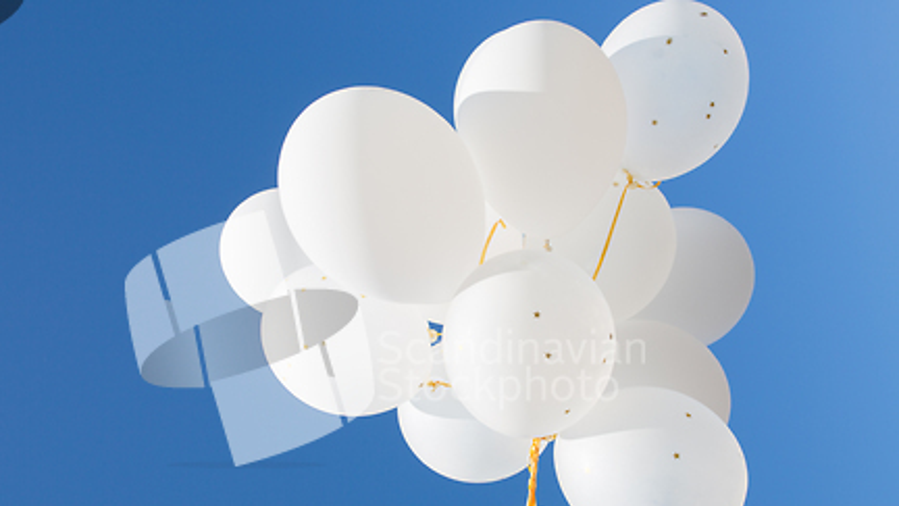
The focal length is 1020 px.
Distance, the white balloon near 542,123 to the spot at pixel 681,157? About 0.37 m apart.
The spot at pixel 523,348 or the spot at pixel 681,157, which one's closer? The spot at pixel 523,348 is nearer.
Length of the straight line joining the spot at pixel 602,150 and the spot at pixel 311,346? ~0.55 m
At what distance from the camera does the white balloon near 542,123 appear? About 1.45 m.
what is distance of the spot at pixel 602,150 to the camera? 1.49 m.
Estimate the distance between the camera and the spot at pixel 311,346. I'd say 1.67 m.
